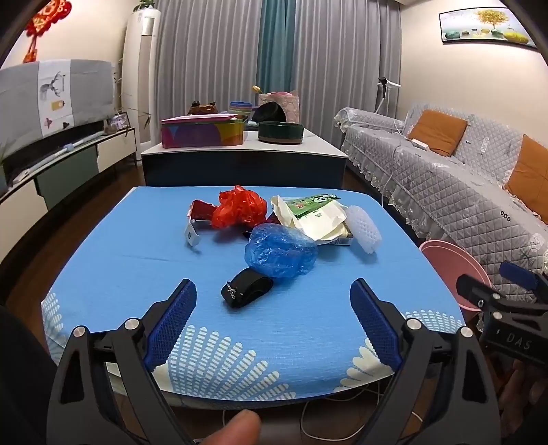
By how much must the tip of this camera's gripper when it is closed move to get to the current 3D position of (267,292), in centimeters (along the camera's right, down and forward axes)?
(-0.9, 5.7, 13.7)

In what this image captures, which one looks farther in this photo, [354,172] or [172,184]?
[354,172]

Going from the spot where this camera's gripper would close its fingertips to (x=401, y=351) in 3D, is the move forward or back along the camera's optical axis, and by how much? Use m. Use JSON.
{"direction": "back", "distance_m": 0.074}

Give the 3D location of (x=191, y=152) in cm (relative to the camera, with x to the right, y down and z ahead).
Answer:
(-21.9, -18.7, 51.0)

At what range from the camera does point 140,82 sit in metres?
1.372

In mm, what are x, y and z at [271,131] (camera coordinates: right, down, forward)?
(-8, -269, 580)

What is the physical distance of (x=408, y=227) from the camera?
1.012m

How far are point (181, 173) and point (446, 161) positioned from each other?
4.450 feet

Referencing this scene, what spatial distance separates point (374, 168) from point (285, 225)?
1.203m

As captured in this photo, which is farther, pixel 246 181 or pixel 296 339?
pixel 246 181

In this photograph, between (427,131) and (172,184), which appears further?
(427,131)

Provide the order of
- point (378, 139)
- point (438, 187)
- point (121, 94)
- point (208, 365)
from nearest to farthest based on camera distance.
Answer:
point (208, 365) → point (438, 187) → point (378, 139) → point (121, 94)

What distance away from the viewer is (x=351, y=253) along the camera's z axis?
34.5 cm

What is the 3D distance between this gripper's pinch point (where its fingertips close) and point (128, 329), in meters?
0.091

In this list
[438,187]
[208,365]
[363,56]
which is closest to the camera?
[208,365]

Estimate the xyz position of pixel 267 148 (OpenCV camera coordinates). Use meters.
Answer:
(-0.019, -0.201, 0.541)

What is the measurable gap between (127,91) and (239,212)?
82.93 inches

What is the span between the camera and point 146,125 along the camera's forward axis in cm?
156.5

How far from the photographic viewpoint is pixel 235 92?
1.940m

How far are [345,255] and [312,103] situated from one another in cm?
222.2

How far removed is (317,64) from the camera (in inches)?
70.85

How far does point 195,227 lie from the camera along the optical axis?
38.2 centimetres

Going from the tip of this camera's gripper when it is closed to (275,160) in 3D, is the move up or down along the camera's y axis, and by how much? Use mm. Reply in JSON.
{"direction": "up", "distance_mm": 199}

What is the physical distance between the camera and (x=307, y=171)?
0.553m

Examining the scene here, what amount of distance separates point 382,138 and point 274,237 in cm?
132.8

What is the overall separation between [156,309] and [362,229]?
326 mm

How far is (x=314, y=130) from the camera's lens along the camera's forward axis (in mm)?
2226
